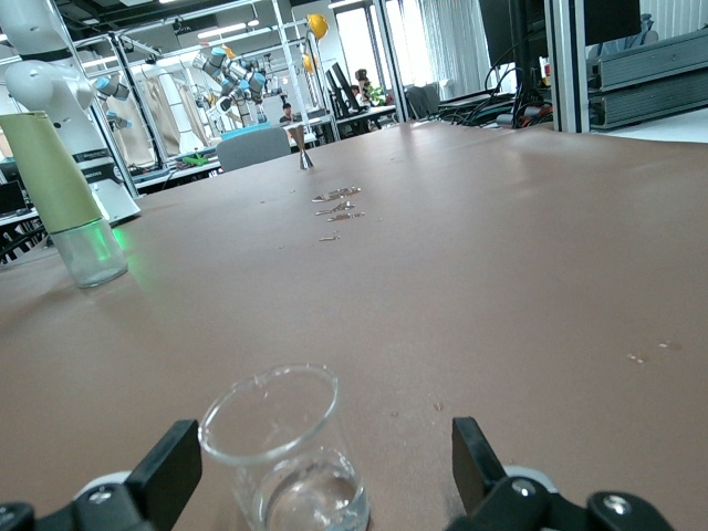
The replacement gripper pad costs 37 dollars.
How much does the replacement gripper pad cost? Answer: The replacement gripper pad costs 37 dollars.
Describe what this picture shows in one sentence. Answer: A robot gripper is near a clear glass holding some liquid on a wide brown table with small spills on it, with a green-and-clear bottle to the left and robot arms and metal frames in the background.
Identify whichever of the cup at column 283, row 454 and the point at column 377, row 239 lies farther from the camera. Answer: The point at column 377, row 239, I'd say.
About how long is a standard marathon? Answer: About 42.2 kilometres
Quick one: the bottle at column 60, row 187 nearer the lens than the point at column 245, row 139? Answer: Yes.
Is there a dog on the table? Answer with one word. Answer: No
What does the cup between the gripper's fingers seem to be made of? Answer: It seems to be made of clear glass.
